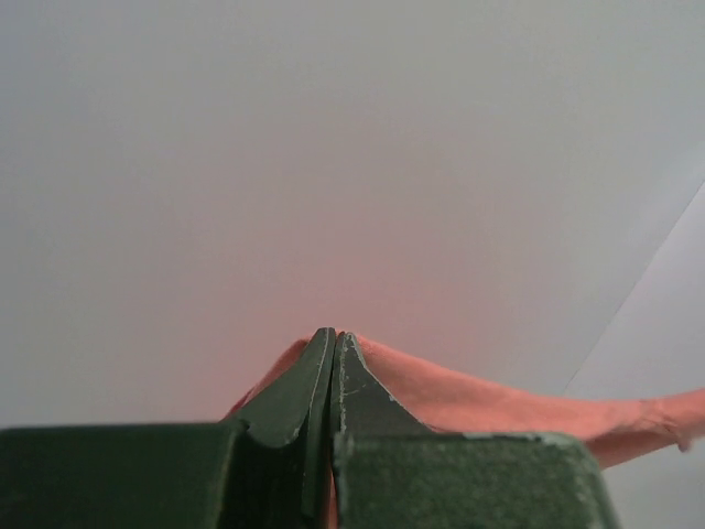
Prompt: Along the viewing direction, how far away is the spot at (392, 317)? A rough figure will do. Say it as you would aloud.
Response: forty-seven centimetres

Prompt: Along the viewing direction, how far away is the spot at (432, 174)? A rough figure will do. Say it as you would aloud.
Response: forty-one centimetres

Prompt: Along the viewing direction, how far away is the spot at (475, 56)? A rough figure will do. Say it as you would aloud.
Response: thirty-seven centimetres

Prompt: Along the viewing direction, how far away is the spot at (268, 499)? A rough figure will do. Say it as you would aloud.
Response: five centimetres

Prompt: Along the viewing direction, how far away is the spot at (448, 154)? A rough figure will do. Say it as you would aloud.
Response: forty centimetres

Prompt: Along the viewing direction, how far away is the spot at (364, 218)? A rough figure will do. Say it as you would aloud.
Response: forty centimetres

